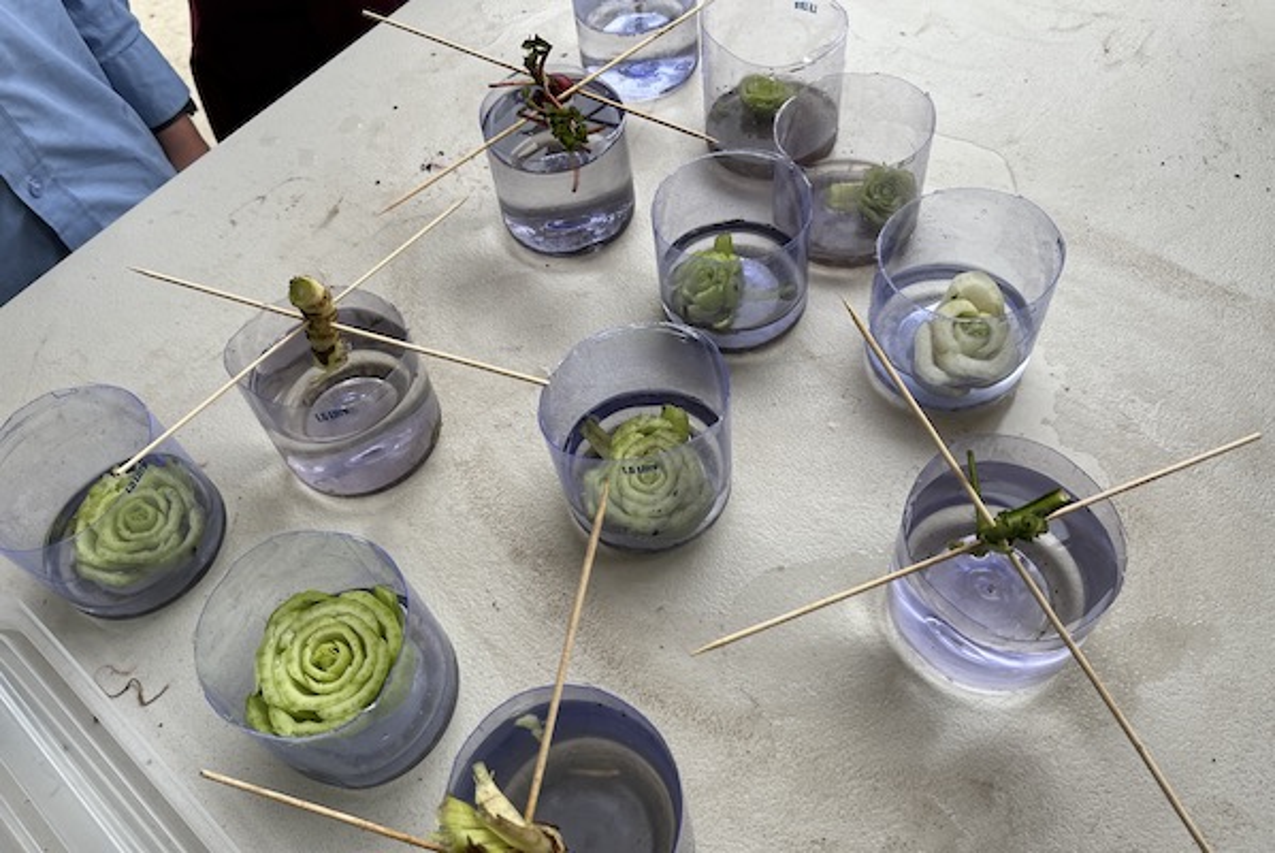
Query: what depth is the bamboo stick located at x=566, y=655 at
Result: 55.6 centimetres
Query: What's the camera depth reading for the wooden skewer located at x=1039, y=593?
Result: 58.0 centimetres
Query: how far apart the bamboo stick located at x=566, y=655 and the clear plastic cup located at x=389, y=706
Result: 9.1 centimetres
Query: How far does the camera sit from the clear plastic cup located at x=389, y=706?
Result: 60.7 centimetres
